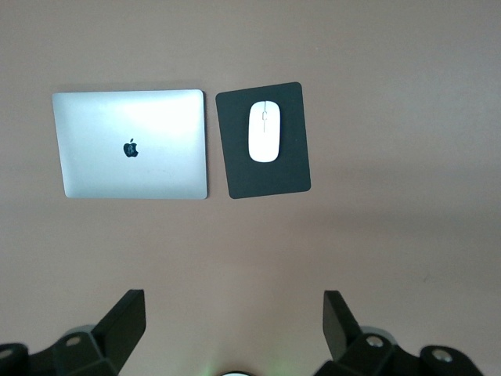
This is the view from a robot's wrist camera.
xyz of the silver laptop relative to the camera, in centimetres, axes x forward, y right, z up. [59.8, -24.1, 9.3]
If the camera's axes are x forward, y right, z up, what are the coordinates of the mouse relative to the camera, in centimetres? [56.7, 2.2, 14.9]
